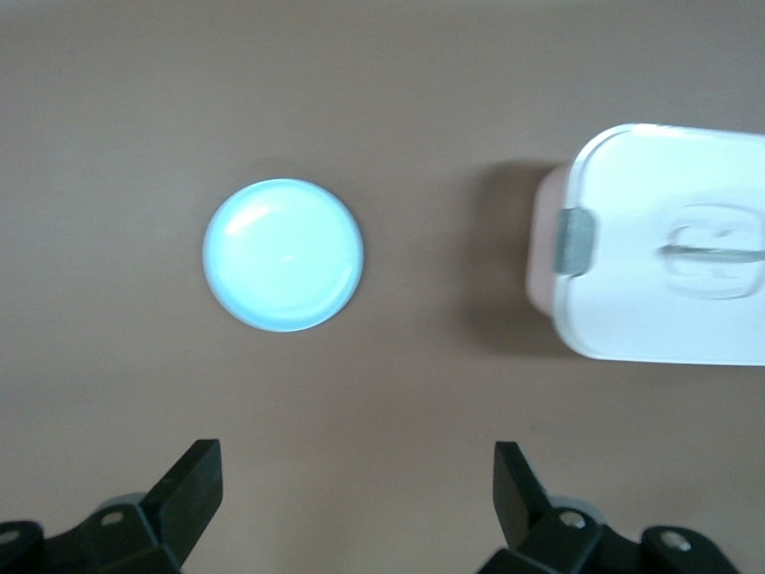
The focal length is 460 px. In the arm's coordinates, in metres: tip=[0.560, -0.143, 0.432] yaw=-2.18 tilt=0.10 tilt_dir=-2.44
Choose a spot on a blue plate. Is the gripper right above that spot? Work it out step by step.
Blue plate: pixel (282, 256)
Going straight down, the gripper lands at: (344, 304)
Offset right in the picture ~ -0.075 m
Offset up in the picture ~ 0.061 m
Picture right, in the arm's axes = (cos(yaw), sin(yaw)) = (cos(-2.18), sin(-2.18)) = (-0.572, -0.820)
Picture up, in the arm's axes = (-sin(yaw), cos(yaw)) = (0.820, -0.572)
Move = offset right * picture right + offset up * picture up = -0.075 * (-0.572, -0.820) + 0.061 * (0.820, -0.572) = (0.093, 0.027) m
New position = tip + move = (0.560, -0.143) + (0.093, 0.027) = (0.653, -0.116) m
Distance to move = sqrt(0.093**2 + 0.027**2) = 0.097 m
Lined up (within 0.02 m)? 0.097 >= 0.02, so no
